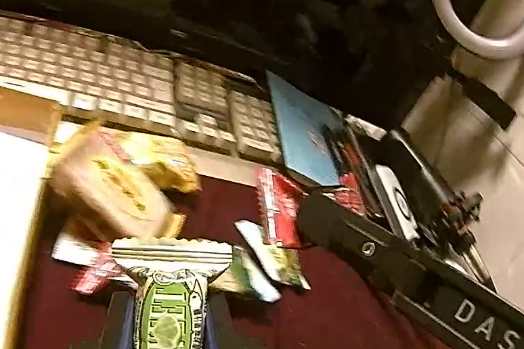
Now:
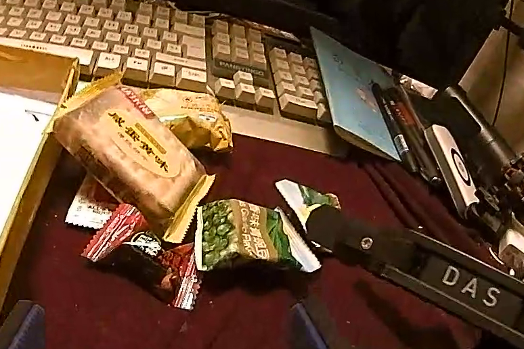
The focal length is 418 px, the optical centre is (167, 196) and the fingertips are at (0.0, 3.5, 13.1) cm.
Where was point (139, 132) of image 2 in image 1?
[120, 178]
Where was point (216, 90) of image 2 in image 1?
[182, 133]
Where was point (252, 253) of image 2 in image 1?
[221, 286]
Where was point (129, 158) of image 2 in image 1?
[113, 202]
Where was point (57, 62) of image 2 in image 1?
[39, 103]
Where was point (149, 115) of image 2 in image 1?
[127, 161]
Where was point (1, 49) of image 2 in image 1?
out of view
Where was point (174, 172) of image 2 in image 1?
[150, 214]
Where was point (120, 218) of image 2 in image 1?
[104, 256]
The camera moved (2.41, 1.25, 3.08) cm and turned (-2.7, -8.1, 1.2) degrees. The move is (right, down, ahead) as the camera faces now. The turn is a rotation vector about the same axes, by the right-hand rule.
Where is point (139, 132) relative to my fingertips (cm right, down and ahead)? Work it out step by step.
Match in image 1: (120, 178)
Lens distortion: small
With the camera's turn undone = (120, 178) rotated by (2.7, 8.1, -1.2) degrees = (179, 159)
Shift in x = 179 - 139 = 40 px
Pixels from centre = 179 - 167 = 12 px
Depth = (focal length × move right - pixels from centre × move ahead) / shift = (418 × 2.41 - 12 × 3.08) / 40 = (1007.38 - 36.96) / 40 = 970.42 / 40 = 24.3 cm
Right of the camera = (x - centre x) × depth / focal length = (139 - 167) × 24.3 / 418 = -1.6 cm
Down from the camera = (y - centre y) × depth / focal length = (132 - 196) × 24.3 / 418 = -3.7 cm
Offset = (right, down, depth) - fingertips = (-1.6, -3.7, 24.3) - (0.0, 3.5, 13.1) = (-1.6, -7.2, 11.2) cm
If I closed now, would that point be between the fingertips? no
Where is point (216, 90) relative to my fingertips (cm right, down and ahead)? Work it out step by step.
Match in image 1: (182, 133)
Lens distortion: too large to triangulate
Depth ≈ 35.8 cm
Right of the camera ≈ 4.3 cm
Down from the camera ≈ -9.3 cm
Offset = (right, down, depth) - fingertips = (4.3, -9.3, 35.8) - (0.0, 3.5, 13.1) = (4.3, -12.8, 22.7) cm
If I closed now, would that point be between the fingertips? no
